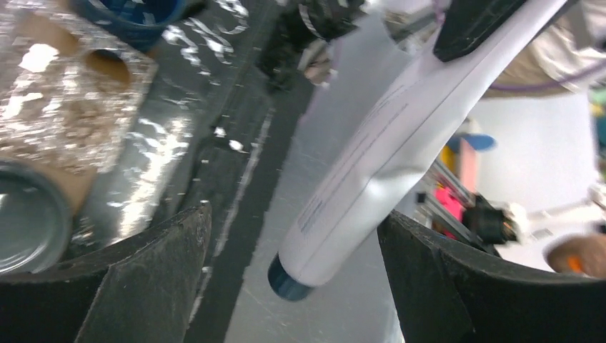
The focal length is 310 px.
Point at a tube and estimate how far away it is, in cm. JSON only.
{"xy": [415, 117], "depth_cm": 9.7}
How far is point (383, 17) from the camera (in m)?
0.725
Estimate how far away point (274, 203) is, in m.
0.463
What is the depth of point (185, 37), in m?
0.396
